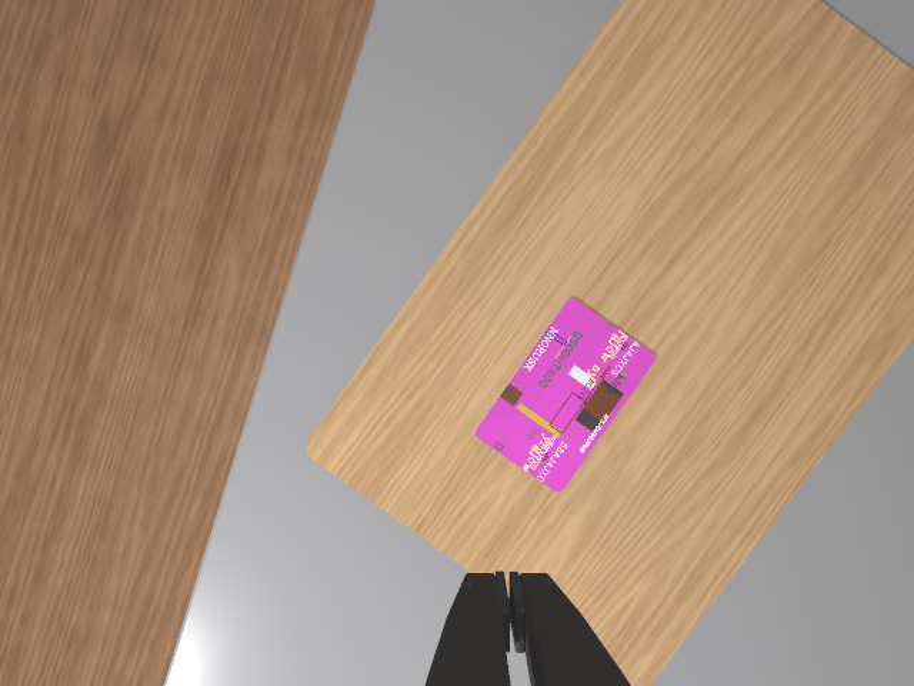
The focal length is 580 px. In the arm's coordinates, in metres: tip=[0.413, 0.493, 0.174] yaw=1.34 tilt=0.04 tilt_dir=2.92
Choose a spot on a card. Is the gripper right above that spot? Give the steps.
Card: at (564, 395)
Spot straight below the gripper: (479, 431)
Gap right in the image ≈ 0.043 m
Gap up in the image ≈ 0.019 m
Image right, in the arm's axes = (cos(yaw), sin(yaw)) = (cos(1.34), sin(1.34)) = (0.229, 0.973)
Image up, in the arm's axes = (-sin(yaw), cos(yaw)) = (-0.973, 0.229)
Move = gap right × image right + gap up × image up = 0.043 × (0.229, 0.973) + 0.019 × (-0.973, 0.229) = (-0.009, 0.046) m
New position = tip + move = (0.413, 0.493) + (-0.009, 0.046) = (0.404, 0.539) m
Distance to move = √((-0.009)² + 0.046²) = 0.047 m
Lined up (within 0.02 m)? 0.047 ≥ 0.02, so no
